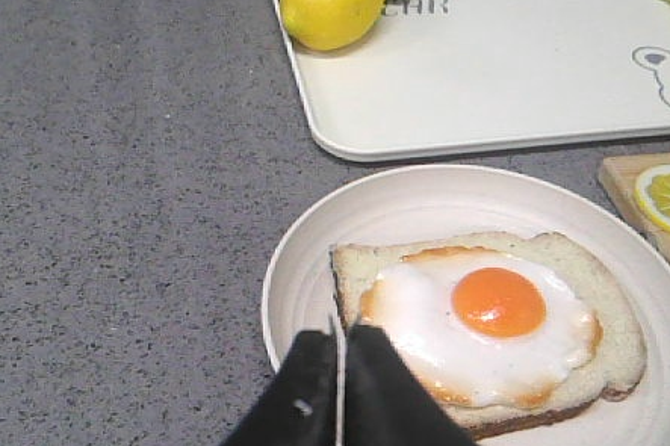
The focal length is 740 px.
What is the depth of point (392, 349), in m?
0.105
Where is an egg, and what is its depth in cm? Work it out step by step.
Pixel: (490, 328)
Opposite edges: (417, 253), (550, 392)
Apparent span = √((550 − 417)² + (392 − 253)²) = 192 px
True span ≈ 8.8 cm
Depth = focal length × true span ÷ apparent span = 740 × 8.8 ÷ 192 = 33.9 cm
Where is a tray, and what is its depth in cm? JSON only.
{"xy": [510, 49], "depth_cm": 55.1}
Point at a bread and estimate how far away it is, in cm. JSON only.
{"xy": [614, 369], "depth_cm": 32.3}
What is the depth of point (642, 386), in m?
0.330
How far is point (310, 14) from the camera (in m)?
0.501
